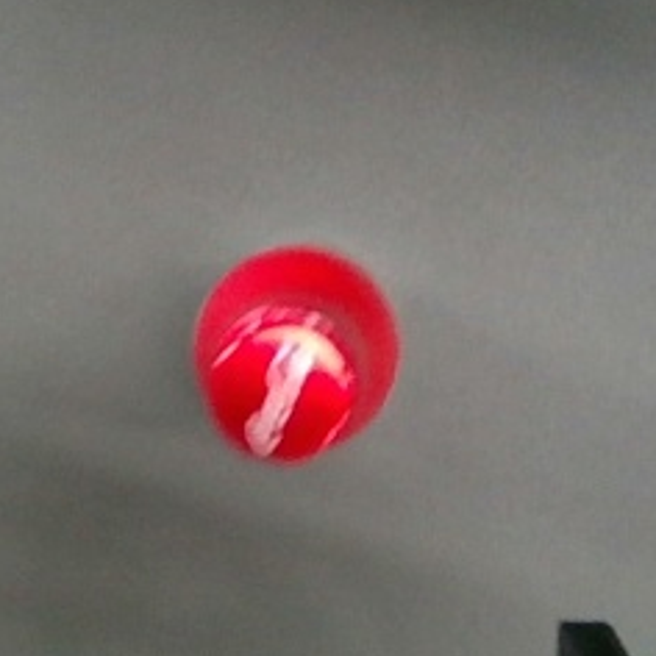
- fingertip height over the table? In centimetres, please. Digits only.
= 21.3
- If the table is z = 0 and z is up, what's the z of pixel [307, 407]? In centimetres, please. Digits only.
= 17.9
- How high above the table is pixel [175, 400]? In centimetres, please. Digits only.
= 0.0
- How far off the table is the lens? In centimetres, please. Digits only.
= 36.6
